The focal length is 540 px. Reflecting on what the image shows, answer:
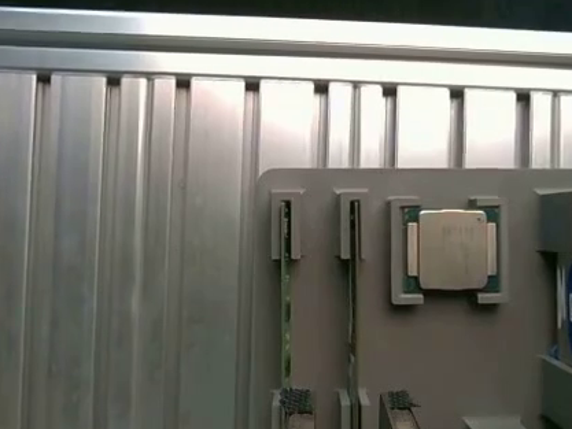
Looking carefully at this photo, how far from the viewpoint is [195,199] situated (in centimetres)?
31.3

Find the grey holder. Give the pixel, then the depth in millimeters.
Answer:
(445,348), 300 millimeters

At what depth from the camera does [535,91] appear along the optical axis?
310 millimetres

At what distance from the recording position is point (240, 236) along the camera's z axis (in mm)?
312

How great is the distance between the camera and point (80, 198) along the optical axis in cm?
31.4

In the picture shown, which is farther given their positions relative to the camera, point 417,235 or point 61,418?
point 61,418

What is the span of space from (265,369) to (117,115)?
0.168 meters

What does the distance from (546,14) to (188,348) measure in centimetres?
118.2

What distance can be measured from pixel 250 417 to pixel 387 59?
0.729 ft

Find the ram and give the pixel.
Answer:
[353, 306]

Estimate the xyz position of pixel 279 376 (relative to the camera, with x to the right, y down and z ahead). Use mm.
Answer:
(-3, 90, 303)

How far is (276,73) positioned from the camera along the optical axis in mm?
313

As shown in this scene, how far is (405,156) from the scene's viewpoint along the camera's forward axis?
31.0 cm

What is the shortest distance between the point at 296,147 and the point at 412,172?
0.067 metres

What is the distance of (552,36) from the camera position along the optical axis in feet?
1.016

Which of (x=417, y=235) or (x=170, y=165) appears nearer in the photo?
(x=417, y=235)

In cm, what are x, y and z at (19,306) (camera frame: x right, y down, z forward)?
(-14.9, 5.2, 31.3)

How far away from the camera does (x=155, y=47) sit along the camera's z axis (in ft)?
1.045
